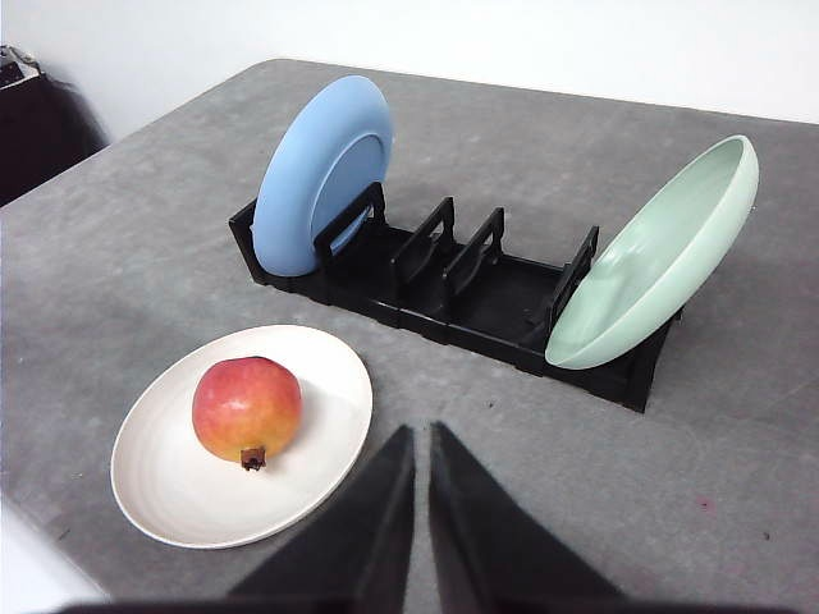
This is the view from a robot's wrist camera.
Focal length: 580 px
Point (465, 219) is 0 millimeters above the tabletop.
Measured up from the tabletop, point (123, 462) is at 22 millimeters.
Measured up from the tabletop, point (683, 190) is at 100 millimeters.
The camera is 375 millimeters above the tabletop.
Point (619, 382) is 23 millimeters above the tabletop.
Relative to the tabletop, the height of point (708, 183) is 119 millimeters.
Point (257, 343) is 17 millimeters above the tabletop.
